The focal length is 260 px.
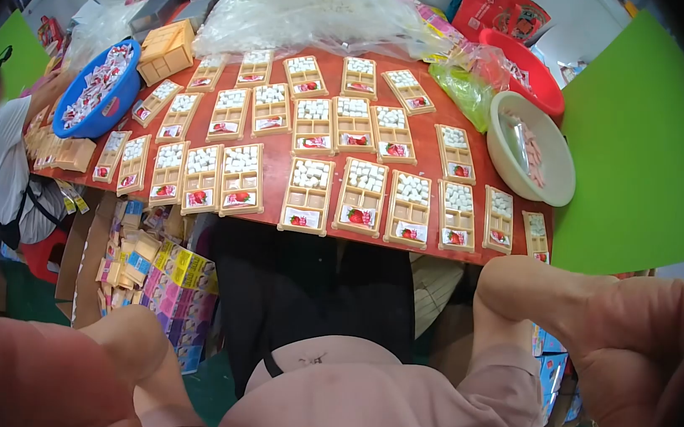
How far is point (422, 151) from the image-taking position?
50.3cm

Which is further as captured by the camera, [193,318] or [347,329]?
[193,318]

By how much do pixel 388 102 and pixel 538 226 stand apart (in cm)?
45.6

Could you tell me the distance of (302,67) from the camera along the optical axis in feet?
1.721

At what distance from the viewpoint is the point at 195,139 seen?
45.8cm

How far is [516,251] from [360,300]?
14.08 inches

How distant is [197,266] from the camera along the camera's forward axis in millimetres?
530

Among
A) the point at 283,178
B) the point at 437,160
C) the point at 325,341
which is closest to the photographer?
the point at 325,341

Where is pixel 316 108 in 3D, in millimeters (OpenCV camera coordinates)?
(-50, -213, 491)

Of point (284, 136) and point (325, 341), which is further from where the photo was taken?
point (284, 136)

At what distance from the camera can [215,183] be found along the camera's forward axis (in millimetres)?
419

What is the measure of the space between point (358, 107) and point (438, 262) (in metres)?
0.760

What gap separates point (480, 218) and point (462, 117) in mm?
250

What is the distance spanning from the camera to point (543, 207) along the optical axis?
0.490 meters

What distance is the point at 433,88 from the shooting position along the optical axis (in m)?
0.563

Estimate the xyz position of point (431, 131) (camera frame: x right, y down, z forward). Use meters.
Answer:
(0.198, -0.181, 0.523)

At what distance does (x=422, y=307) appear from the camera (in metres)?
1.013

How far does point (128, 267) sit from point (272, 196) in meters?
0.518

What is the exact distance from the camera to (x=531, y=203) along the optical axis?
496mm

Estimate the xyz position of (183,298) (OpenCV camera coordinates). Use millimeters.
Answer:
(-368, 192, 492)

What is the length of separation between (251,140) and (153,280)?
0.459m

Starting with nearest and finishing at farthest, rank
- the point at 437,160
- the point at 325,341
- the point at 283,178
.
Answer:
the point at 325,341 → the point at 283,178 → the point at 437,160

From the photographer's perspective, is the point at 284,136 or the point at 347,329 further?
the point at 284,136
